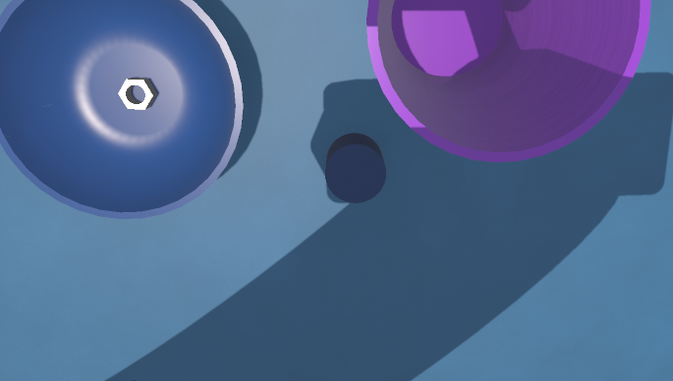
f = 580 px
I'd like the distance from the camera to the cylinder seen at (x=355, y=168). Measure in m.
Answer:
0.252 metres
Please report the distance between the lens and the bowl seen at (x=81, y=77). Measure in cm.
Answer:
26.1 centimetres
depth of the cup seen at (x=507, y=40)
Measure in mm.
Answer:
244 millimetres
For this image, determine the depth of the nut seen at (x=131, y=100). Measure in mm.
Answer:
260 millimetres
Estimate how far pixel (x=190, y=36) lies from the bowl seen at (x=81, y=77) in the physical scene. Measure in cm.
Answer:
5.4 centimetres
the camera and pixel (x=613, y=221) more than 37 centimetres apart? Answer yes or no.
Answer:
no
